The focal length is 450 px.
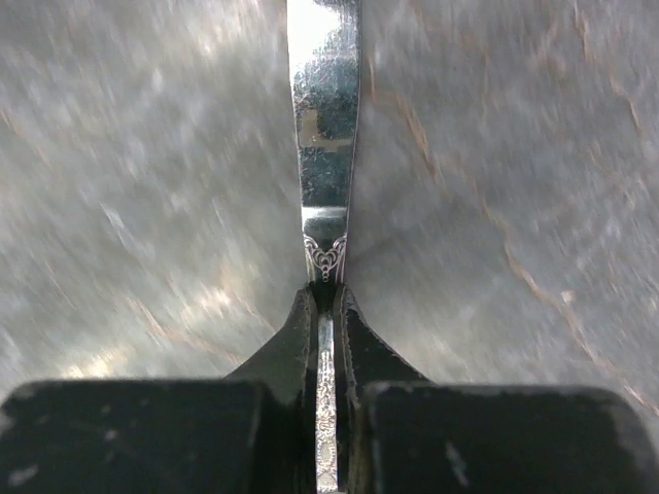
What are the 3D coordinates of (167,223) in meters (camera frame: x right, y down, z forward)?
(-0.052, -0.007, 0.142)

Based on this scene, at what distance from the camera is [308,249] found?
14.4 cm

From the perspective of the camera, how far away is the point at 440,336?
15.9 cm

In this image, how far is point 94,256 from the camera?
0.477 feet

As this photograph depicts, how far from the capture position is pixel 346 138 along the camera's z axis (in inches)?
5.24

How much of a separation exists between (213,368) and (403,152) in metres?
0.101

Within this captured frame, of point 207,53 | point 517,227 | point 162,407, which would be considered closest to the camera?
point 162,407

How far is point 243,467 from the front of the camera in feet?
0.107

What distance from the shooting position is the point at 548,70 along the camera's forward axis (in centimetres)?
12.8

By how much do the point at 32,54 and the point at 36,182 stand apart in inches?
1.46

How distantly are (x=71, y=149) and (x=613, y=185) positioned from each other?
16.9cm

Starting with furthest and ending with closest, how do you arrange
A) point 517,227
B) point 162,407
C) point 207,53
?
point 517,227 → point 207,53 → point 162,407

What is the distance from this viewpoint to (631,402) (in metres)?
0.172

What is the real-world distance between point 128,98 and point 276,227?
57 millimetres

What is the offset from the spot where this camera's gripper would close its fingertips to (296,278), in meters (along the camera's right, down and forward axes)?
(-0.011, -0.007, 0.000)

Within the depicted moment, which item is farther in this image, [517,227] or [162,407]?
[517,227]

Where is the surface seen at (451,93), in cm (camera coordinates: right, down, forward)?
(3.6, -4.5, 13.0)

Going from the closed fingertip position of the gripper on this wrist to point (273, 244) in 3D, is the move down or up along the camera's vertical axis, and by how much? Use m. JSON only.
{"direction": "up", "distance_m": 0.018}

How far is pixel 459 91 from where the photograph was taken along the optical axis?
0.130 meters

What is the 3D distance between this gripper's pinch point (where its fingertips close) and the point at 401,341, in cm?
3.2

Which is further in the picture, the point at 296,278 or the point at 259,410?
the point at 296,278

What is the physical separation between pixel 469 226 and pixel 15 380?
6.69 inches

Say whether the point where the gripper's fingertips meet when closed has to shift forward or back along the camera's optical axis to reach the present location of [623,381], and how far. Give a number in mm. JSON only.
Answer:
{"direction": "forward", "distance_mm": 19}

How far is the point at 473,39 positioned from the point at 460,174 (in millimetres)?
38

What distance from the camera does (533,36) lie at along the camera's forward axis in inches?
4.92

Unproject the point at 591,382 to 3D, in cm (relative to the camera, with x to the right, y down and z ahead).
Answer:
(10.1, 5.2, 16.8)

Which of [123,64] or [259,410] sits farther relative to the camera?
[123,64]
